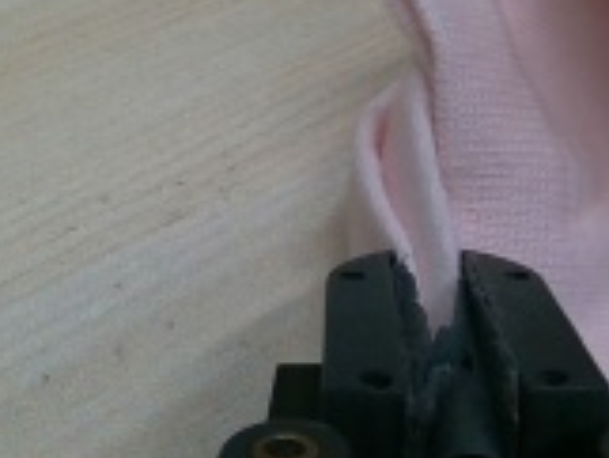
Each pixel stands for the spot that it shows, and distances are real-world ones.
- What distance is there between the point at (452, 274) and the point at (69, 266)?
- Around 5.4 cm.
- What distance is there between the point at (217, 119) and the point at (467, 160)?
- Around 4.3 cm.
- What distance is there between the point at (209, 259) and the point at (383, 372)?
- Around 5.1 cm.
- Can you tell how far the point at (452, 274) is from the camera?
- Around 9.7 cm.
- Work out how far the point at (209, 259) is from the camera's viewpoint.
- Around 12.1 cm.
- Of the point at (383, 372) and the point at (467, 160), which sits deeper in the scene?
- The point at (467, 160).
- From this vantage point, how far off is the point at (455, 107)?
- Around 11.6 cm.
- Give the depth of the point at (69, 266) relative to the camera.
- Around 11.7 cm.
